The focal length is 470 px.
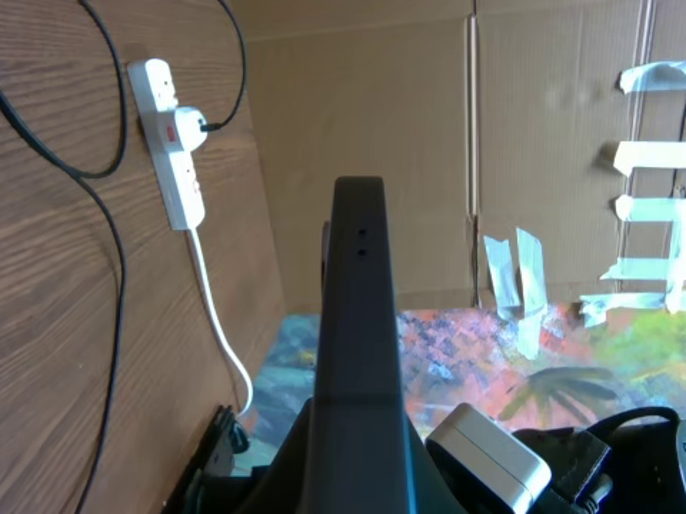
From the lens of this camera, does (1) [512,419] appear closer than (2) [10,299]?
No

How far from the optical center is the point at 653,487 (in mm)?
211

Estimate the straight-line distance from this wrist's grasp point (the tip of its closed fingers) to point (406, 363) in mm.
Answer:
1066

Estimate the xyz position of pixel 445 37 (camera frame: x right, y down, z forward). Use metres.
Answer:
(0.190, -0.407, 0.851)

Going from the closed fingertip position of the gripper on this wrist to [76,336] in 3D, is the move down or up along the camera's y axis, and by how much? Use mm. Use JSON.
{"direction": "down", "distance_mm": 39}

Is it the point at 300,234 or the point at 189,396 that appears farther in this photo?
the point at 300,234

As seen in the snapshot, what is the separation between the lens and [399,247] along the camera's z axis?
1.014 meters

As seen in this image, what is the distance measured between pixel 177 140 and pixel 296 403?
82.5 cm

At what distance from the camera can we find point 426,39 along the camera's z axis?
2.809ft

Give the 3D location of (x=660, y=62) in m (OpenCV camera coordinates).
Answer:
(0.585, -0.359, 0.821)

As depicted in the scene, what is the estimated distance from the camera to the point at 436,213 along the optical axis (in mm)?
975

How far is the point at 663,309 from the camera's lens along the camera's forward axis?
3.267ft

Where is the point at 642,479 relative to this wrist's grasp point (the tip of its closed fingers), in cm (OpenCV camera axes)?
(14.2, 7.4, 12.2)

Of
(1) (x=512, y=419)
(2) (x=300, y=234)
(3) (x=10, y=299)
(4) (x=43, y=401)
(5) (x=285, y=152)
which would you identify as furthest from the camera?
(1) (x=512, y=419)

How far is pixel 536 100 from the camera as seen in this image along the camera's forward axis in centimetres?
86.9

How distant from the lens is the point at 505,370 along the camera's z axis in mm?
1100

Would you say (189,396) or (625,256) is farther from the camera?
(625,256)

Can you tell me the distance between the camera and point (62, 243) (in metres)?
0.425

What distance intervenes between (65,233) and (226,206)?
374mm

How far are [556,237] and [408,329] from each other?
1.268 ft

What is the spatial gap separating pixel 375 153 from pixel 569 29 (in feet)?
1.377

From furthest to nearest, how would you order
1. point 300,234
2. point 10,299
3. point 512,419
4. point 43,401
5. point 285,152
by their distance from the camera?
point 512,419 > point 300,234 > point 285,152 > point 43,401 > point 10,299

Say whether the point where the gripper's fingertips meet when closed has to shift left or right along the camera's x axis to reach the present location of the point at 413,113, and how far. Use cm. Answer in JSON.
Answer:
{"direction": "right", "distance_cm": 13.6}

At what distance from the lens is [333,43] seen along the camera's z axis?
0.882 m

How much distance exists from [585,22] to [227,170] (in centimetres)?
69.2

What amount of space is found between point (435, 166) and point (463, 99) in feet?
0.456

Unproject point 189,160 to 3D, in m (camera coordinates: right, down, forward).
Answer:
(-0.200, -0.126, 0.614)
